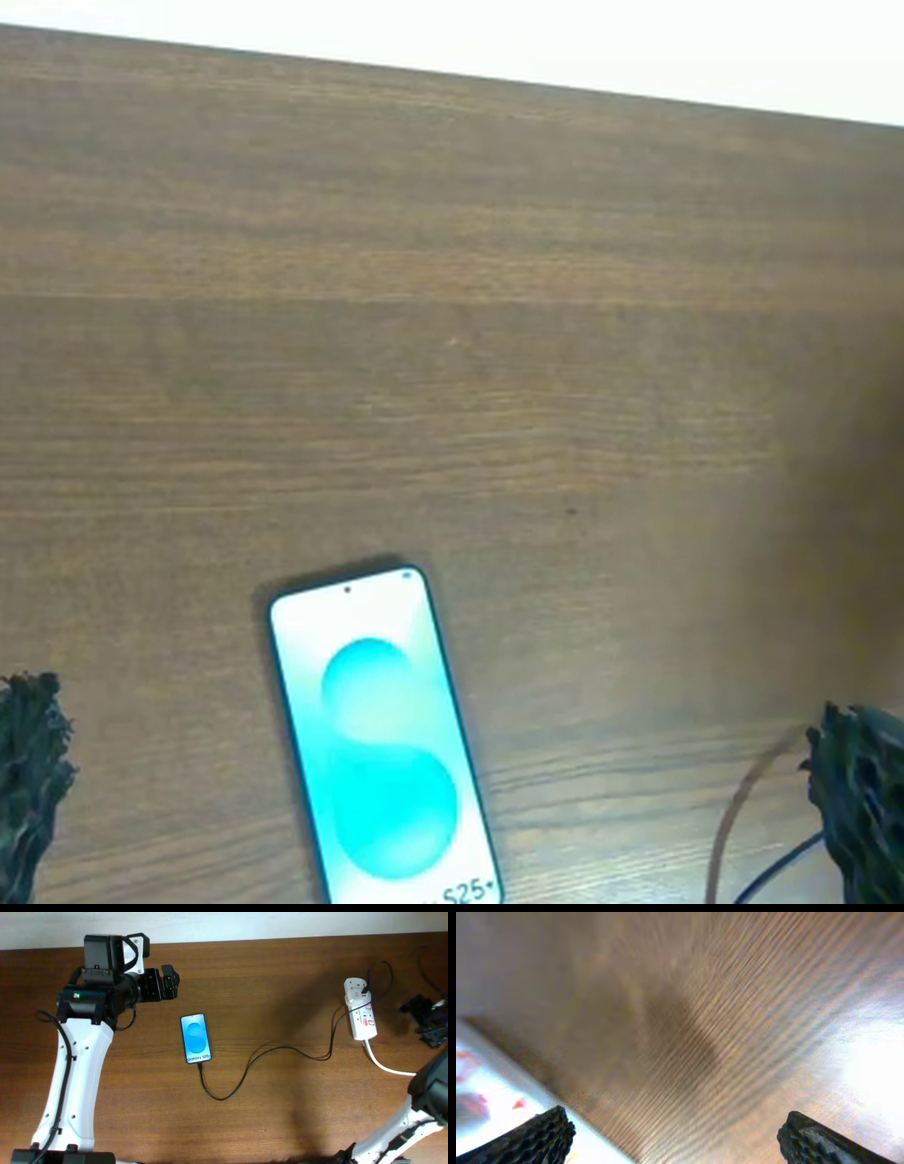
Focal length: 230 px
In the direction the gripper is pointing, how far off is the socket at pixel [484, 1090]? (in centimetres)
Approx. 5.7 cm
